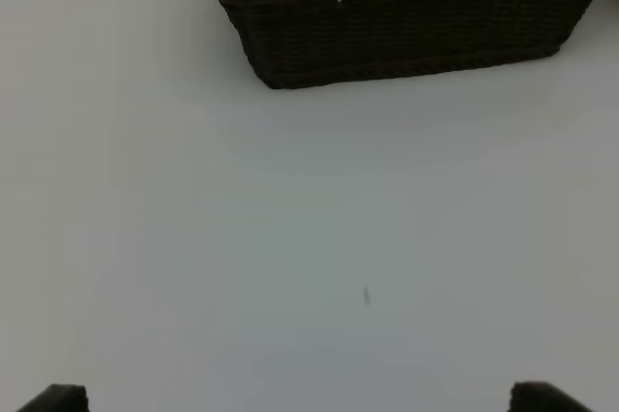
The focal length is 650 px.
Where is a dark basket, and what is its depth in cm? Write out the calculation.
Position in the image: (404, 32)
Opposite edges: (239, 36), (568, 36)
Size in the image = 568 − 239 = 329 px
Physical size ≈ 24.0 cm
Distance = focal length × physical size / size in the image = 650 × 24.0 / 329 = 47.4 cm
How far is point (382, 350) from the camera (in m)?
0.377
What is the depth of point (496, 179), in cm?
44.2
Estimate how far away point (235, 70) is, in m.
0.521
